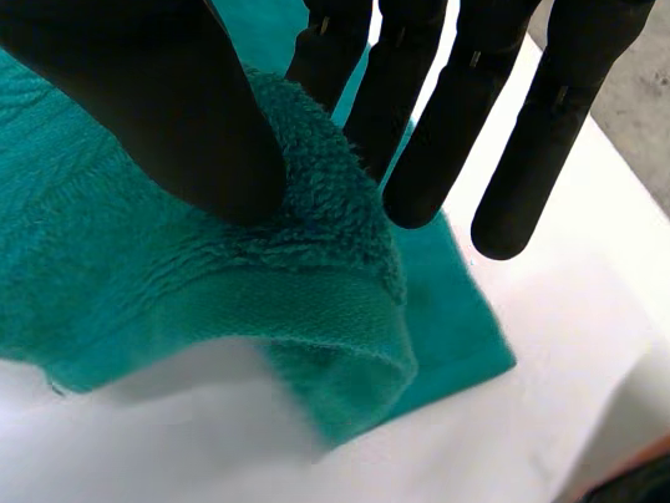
Seen from the camera, pixel (660, 248) lies at a depth of 18.8 inches.
Pixel (633, 220) is at a depth of 18.9 inches.
Relative to the camera, pixel (101, 482) sits at a depth of 7.3 inches.
Between pixel (406, 66) and pixel (432, 472), the lens is nearest to pixel (406, 66).
The distance from the camera to pixel (435, 334) is 11.1 inches.
Pixel (572, 125) lies at roughly 4.5 inches from the camera.
In the real scene, pixel (432, 472) and pixel (633, 220) are separated by 14.7 inches, point to point.
In the real scene, pixel (435, 334) and pixel (660, 248) are separated by 13.2 inches, point to point.
